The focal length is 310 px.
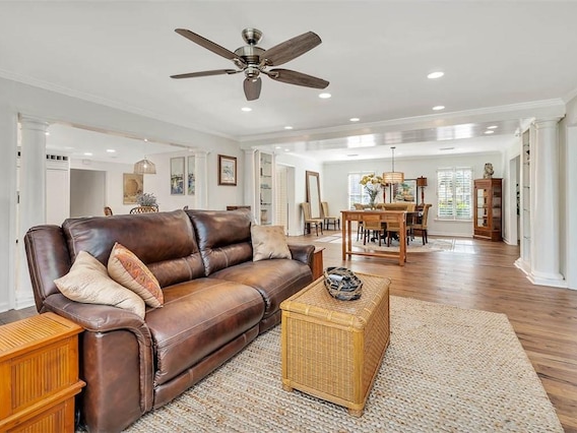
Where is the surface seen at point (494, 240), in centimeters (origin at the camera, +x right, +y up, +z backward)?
(525, -61, -779)

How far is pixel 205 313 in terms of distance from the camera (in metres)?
1.84

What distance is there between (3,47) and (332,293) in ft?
10.8

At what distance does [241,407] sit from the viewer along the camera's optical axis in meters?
1.67

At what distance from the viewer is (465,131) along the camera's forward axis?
495 centimetres

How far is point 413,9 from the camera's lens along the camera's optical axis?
2.03 m

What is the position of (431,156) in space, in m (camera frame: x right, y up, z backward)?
(4.29, 1.82, -9.17)

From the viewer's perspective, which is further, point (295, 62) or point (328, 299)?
point (295, 62)

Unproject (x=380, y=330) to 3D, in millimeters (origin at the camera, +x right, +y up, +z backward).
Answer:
(598, -743, -1987)

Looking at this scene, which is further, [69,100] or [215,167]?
[215,167]

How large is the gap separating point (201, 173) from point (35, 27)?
3366 millimetres

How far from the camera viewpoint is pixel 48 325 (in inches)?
55.0

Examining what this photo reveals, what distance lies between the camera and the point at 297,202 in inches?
367

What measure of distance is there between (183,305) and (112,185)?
9103mm

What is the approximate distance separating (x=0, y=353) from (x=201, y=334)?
85 cm

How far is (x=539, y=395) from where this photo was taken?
173 centimetres

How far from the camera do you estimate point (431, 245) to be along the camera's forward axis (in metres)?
7.22

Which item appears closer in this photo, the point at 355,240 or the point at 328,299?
the point at 328,299

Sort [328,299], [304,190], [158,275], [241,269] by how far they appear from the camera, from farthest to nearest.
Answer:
[304,190] > [241,269] > [158,275] > [328,299]

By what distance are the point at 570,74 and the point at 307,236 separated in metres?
6.82

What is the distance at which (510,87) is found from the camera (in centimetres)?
348

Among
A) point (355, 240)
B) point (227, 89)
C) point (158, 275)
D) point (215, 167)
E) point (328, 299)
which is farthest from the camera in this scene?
point (355, 240)

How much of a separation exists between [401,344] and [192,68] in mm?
3093
